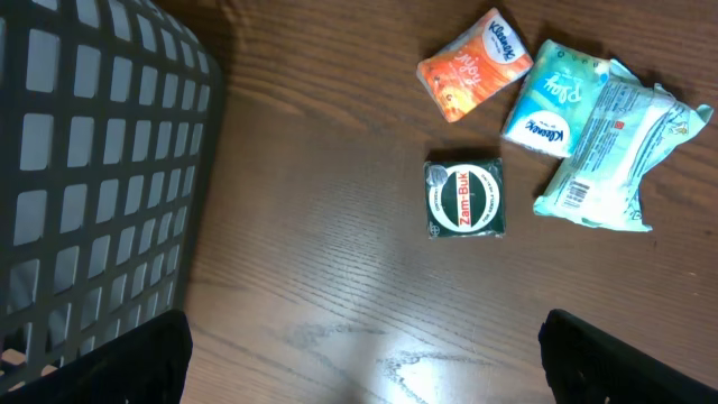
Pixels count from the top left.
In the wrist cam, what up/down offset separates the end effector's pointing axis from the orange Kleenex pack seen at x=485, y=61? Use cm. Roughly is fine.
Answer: up: 5
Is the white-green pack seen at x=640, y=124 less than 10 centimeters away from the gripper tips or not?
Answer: nope
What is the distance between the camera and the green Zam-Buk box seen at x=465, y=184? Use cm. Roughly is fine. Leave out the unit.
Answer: 29
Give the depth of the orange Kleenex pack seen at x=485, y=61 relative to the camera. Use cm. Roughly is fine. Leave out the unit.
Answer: 27
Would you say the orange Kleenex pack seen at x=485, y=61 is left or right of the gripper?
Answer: right
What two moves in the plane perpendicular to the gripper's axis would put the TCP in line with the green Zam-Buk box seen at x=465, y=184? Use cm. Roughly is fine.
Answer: right: 8 and down: 4
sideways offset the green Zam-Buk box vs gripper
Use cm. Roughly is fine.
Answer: right: 8
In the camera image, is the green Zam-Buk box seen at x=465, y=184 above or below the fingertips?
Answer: above
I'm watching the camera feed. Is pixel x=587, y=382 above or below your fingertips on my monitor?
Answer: below
